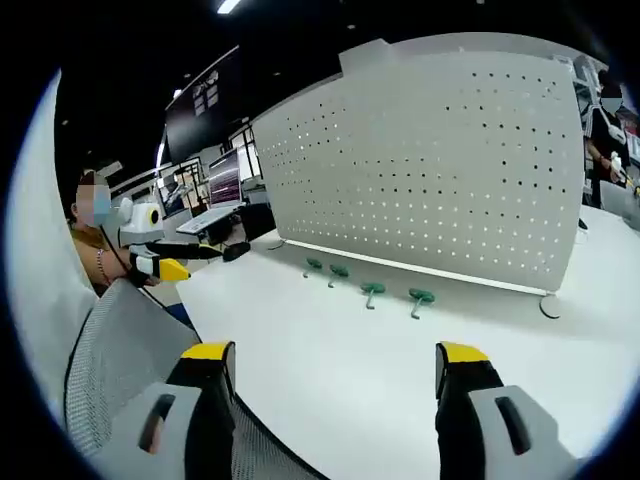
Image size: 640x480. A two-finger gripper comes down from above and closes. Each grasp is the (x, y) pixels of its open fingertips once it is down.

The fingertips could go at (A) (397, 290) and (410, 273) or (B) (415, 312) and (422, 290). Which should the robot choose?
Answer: B

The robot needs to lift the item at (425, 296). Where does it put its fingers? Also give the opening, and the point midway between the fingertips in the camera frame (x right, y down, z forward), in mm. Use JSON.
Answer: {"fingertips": [[414, 314], [423, 288]], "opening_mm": 64, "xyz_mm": [135, 84, 303]}

